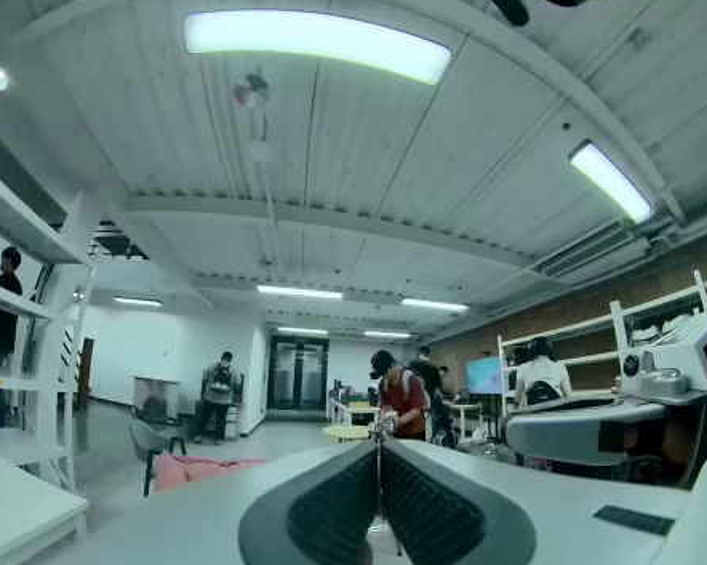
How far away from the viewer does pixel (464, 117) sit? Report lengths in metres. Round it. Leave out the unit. 1.5
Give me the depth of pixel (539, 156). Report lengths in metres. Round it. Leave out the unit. 1.6
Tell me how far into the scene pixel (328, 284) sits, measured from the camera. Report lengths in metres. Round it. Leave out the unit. 4.4
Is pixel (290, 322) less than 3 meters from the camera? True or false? False.
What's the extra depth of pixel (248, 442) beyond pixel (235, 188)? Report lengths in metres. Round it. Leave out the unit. 1.6
